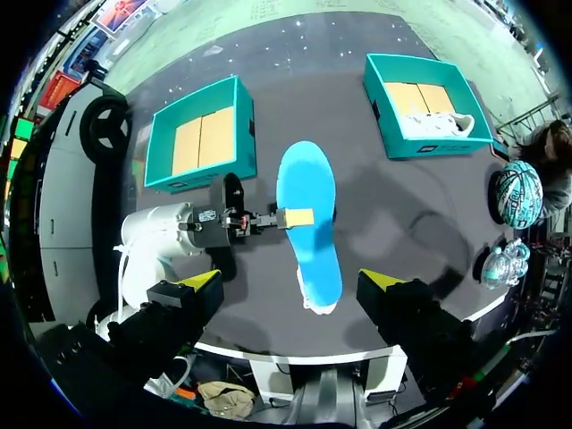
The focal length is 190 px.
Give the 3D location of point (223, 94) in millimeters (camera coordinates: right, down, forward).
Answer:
(-223, -376, 531)

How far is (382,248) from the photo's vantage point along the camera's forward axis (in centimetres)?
47.7

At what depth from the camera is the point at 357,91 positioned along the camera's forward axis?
52.2 cm

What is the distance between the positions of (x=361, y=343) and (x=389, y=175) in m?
0.532

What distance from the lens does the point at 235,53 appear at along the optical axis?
0.657 m

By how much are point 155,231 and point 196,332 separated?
262mm

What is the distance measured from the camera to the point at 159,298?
6.1 centimetres

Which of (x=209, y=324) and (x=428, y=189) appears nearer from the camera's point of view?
(x=428, y=189)

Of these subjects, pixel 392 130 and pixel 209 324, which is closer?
pixel 392 130

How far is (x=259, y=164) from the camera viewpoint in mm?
568

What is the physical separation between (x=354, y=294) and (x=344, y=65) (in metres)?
0.773

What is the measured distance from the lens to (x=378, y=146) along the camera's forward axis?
1.639 feet

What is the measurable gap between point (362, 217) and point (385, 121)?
277 mm

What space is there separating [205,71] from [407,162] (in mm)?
953

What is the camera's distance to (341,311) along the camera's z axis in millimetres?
481

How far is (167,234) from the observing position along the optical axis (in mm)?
254

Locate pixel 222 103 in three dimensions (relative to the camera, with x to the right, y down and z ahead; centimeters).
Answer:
(-24.4, -36.8, 57.9)

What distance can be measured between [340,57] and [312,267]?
0.731 meters

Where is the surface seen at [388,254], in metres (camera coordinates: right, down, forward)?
(0.277, 0.137, 0.472)

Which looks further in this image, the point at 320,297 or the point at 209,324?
the point at 209,324

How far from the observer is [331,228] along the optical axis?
0.870 feet

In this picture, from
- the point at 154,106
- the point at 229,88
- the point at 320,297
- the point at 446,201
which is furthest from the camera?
the point at 154,106

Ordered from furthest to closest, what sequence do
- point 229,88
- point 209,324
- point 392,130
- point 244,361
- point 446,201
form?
1. point 244,361
2. point 209,324
3. point 229,88
4. point 446,201
5. point 392,130
